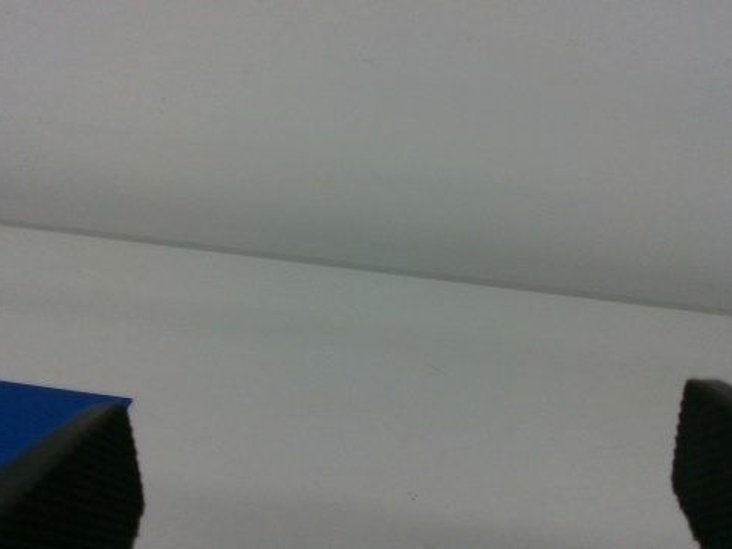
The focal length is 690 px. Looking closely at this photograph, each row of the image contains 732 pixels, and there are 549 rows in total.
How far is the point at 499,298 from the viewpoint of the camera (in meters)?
0.607

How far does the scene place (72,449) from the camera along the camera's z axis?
0.103 meters

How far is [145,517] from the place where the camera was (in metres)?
0.347

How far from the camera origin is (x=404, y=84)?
611mm

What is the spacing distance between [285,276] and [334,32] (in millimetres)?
214

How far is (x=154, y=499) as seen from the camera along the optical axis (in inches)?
14.11

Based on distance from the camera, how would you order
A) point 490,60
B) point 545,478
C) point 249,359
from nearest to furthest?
point 545,478 < point 249,359 < point 490,60

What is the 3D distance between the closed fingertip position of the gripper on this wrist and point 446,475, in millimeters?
297

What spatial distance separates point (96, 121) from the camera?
0.640 m

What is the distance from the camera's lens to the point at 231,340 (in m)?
0.502

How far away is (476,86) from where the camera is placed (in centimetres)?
60.8

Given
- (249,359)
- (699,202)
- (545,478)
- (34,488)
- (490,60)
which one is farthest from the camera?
(699,202)

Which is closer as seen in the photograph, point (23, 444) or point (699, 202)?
point (23, 444)

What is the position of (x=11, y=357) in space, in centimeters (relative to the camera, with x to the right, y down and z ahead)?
(-23.2, 5.5, 45.6)

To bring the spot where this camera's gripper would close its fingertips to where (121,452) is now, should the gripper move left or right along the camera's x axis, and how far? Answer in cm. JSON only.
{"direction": "left", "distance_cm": 5.0}

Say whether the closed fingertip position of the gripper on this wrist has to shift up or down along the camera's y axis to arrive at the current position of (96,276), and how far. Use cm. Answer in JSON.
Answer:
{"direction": "up", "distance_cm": 3.1}

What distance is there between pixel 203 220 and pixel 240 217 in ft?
0.120

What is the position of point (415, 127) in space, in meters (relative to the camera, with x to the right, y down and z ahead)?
(0.045, -0.134, 0.627)

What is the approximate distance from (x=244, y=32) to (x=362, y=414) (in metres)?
0.352

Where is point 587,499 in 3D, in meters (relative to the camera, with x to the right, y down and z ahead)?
(0.127, 0.129, 0.395)

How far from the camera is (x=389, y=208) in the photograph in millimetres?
662

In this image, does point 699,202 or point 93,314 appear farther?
point 699,202

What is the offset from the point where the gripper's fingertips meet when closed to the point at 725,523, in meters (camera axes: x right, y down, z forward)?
(0.046, 0.005, -0.014)

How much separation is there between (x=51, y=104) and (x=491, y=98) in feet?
1.310

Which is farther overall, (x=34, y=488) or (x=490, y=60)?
(x=490, y=60)

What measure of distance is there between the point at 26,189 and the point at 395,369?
0.420 meters

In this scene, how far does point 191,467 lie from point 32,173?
41.2 cm
